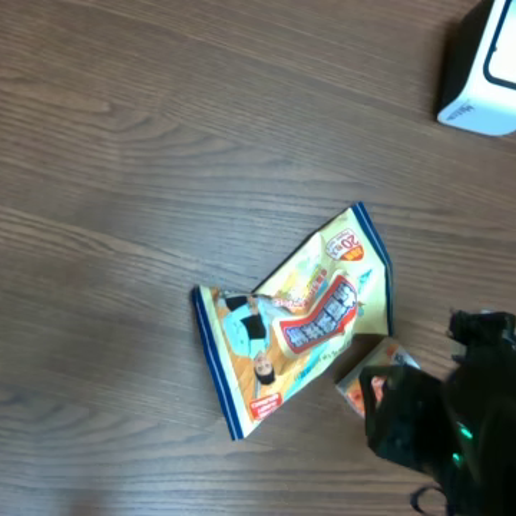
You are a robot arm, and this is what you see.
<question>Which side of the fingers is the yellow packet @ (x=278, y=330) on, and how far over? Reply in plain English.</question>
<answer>That's 4.5 cm right.</answer>
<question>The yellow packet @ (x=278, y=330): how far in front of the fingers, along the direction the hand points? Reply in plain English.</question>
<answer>About 27.8 cm along the axis.</answer>
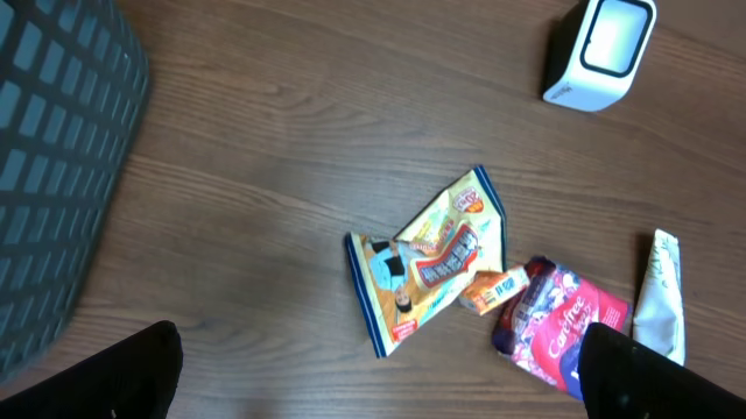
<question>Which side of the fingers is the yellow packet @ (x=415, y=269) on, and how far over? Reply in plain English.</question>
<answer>That's 4.5 cm right.</answer>
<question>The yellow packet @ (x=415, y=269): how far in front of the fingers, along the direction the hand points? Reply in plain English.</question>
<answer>About 27.8 cm along the axis.</answer>
